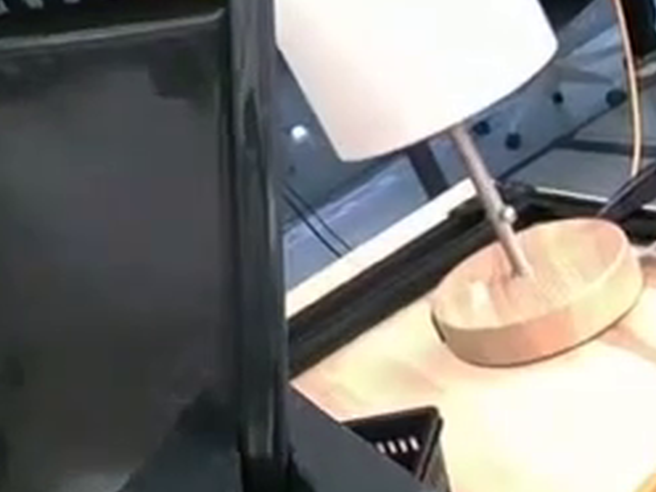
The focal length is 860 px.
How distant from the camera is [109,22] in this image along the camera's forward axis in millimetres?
185

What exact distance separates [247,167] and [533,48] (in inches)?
19.21

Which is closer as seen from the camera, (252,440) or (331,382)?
(252,440)

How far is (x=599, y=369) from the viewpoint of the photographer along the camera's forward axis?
569mm

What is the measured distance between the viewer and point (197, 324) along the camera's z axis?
16.7 centimetres

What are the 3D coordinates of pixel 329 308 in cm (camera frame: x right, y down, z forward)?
(-0.2, 5.7, 80.2)

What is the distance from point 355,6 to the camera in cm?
52.3

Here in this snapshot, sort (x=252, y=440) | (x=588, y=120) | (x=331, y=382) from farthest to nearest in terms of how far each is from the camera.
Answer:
(x=588, y=120) → (x=331, y=382) → (x=252, y=440)

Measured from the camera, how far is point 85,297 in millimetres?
171

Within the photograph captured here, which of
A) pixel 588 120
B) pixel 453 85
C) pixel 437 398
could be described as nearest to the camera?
pixel 453 85

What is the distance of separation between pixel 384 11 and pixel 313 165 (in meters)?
3.24

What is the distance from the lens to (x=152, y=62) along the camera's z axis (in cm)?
18.2

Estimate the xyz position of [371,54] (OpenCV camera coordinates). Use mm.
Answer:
(24, -115, 532)

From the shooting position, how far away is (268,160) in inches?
3.93

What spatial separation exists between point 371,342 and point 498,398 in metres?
0.17

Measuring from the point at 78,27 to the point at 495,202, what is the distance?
47.8 centimetres

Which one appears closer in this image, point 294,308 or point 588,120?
point 294,308

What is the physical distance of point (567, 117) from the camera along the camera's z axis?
373.7 cm

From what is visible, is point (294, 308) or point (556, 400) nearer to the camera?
point (556, 400)

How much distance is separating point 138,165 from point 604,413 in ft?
1.37

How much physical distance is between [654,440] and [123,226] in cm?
39.6

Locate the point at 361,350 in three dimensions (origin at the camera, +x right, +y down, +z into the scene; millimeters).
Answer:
(25, 87, 730)

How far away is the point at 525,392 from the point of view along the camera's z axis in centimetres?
58.0
